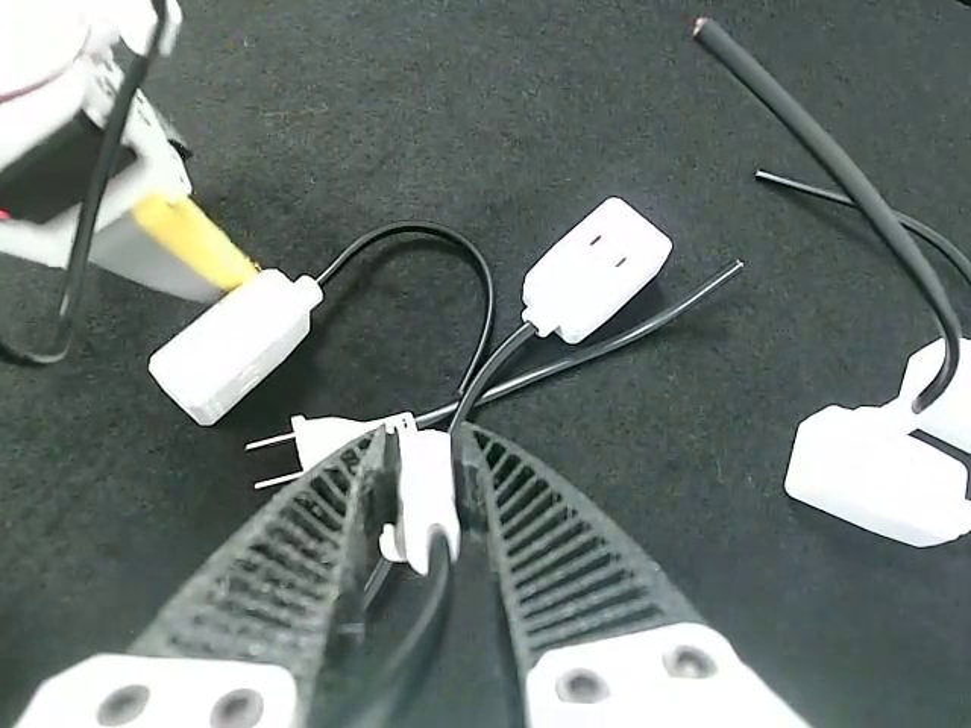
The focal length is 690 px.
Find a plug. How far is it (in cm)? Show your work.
Location: (598, 266)
Opposite edges: (535, 325), (647, 221)
Span in pixels = √((647 - 535)² + (325 - 221)²) = 153 px
Real span ≈ 5.4 cm
Distance from the camera = focal length · real span / span in pixels = 690 · 5.4 / 153 = 24.4 cm
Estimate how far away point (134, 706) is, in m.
0.073
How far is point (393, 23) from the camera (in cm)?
30.0
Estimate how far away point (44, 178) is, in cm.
14.8
